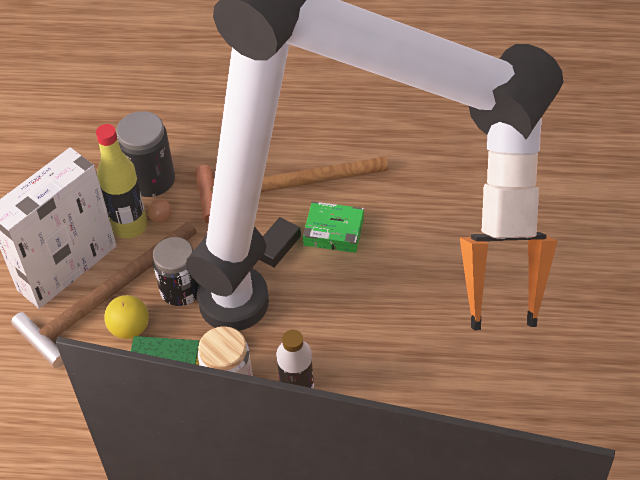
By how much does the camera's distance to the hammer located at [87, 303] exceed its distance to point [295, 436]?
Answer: roughly 0.6 m
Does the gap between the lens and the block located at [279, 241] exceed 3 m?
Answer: no
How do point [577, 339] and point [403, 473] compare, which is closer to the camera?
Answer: point [403, 473]
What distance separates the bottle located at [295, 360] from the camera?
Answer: roughly 1.7 m
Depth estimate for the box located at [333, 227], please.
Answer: roughly 2.0 m
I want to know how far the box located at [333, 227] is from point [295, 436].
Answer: roughly 0.7 m
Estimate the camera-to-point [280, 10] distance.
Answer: roughly 1.3 m
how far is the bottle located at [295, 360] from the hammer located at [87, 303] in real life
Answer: roughly 0.4 m
